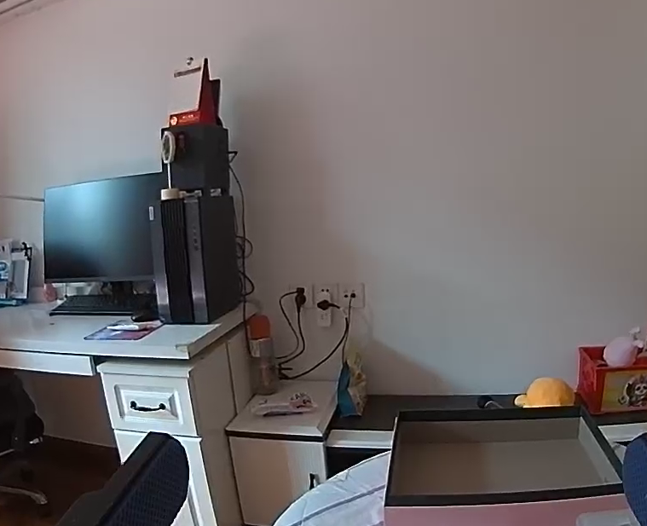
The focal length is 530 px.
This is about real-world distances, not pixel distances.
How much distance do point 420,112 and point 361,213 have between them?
387 mm

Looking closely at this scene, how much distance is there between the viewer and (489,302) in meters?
1.67

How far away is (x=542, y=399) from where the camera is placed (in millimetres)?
1381

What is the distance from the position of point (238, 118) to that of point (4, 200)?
1.22 m

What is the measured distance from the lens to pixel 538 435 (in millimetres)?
705

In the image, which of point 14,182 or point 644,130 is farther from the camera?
point 14,182

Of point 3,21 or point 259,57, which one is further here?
point 3,21

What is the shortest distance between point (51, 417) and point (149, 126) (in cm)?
139.4

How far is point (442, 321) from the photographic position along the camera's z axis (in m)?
1.71

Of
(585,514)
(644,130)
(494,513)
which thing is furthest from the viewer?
(644,130)

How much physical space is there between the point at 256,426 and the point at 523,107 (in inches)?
51.67

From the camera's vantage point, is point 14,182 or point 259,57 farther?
point 14,182

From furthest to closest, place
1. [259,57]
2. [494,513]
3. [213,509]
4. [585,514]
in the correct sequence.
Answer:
[259,57]
[213,509]
[494,513]
[585,514]

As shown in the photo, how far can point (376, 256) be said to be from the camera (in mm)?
1728

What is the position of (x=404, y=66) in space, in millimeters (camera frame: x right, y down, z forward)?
(253, -652, 1645)

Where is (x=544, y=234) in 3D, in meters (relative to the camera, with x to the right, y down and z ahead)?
(0.715, -0.099, 1.605)

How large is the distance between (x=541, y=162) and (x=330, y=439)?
1097mm

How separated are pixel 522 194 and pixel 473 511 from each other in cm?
130.4

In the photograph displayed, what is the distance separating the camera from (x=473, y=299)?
1.68 meters

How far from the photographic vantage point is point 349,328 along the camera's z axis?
177.0 cm

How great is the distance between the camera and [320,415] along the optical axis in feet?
4.96

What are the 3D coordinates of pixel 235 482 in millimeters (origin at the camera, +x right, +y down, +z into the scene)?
(-288, 670, 1510)

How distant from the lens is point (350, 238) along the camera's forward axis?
1739mm
